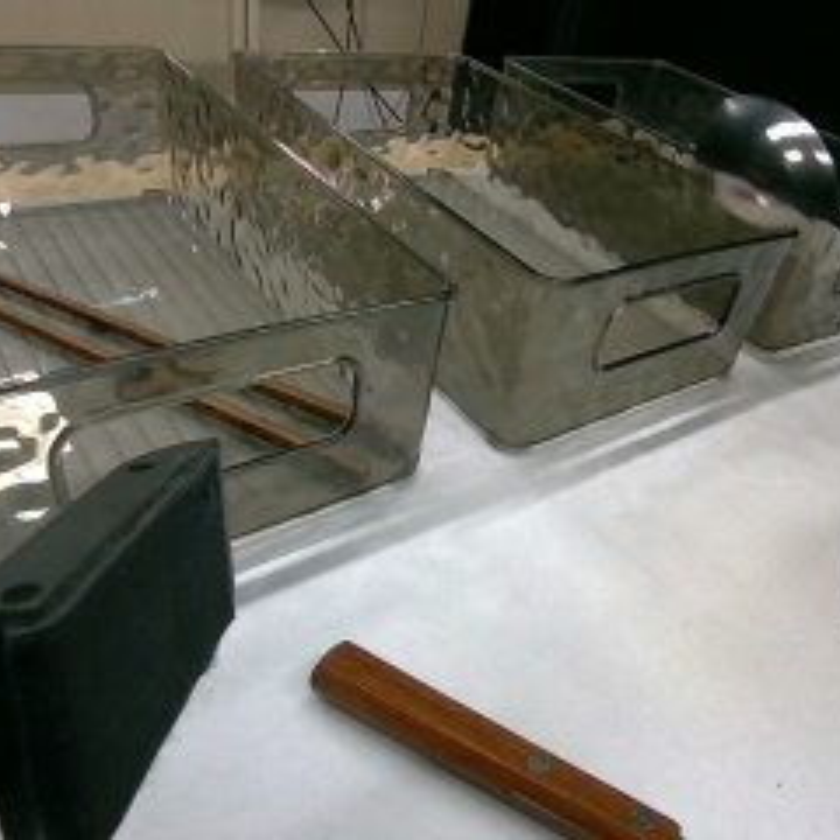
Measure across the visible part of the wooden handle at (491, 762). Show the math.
True size ≈ 1.3 cm
Opposite edges: (480, 783), (507, 734)
Apparent size = √((507 - 480)² + (783 - 734)²) = 56 px
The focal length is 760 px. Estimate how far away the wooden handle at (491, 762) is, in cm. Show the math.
Distance = focal length · true size / apparent size = 760 · 1.3 / 56 = 17.6 cm
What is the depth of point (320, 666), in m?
0.198
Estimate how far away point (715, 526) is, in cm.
28.6
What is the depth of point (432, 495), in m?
0.272
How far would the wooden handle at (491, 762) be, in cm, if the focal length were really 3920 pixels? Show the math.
Distance = focal length · true size / apparent size = 3920 · 1.3 / 56 = 91.0 cm
